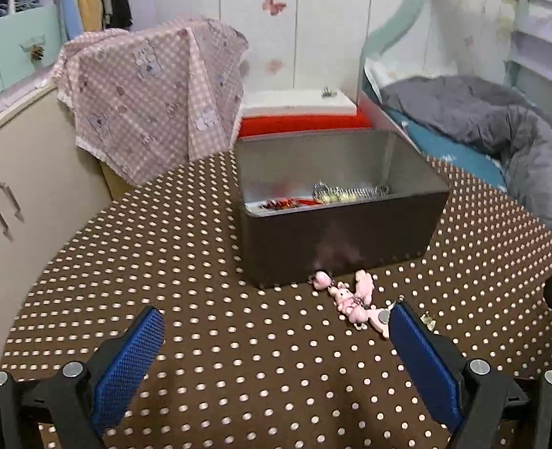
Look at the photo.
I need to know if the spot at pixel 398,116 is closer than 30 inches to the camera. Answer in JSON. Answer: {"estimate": false}
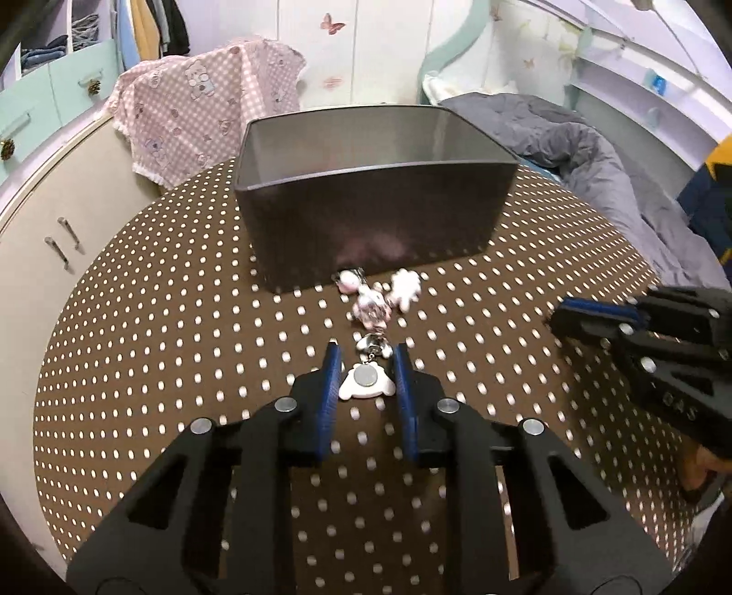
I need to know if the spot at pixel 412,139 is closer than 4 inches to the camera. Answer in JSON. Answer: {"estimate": false}
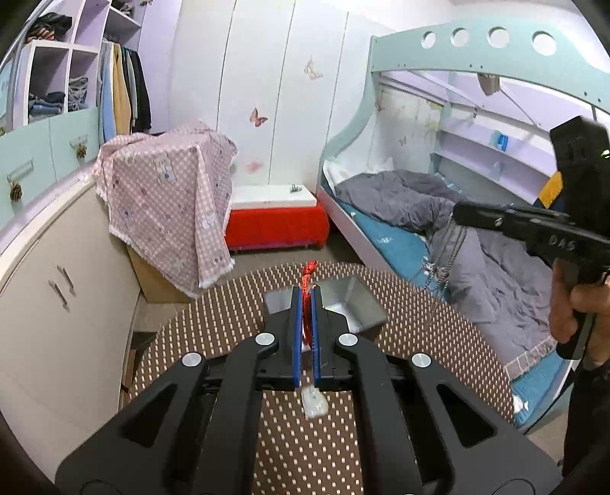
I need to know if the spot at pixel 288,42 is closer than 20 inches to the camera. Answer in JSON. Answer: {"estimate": false}
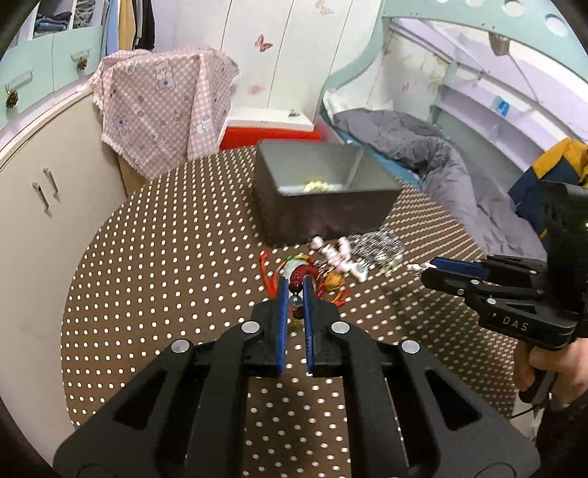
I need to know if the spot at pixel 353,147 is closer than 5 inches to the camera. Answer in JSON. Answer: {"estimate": false}
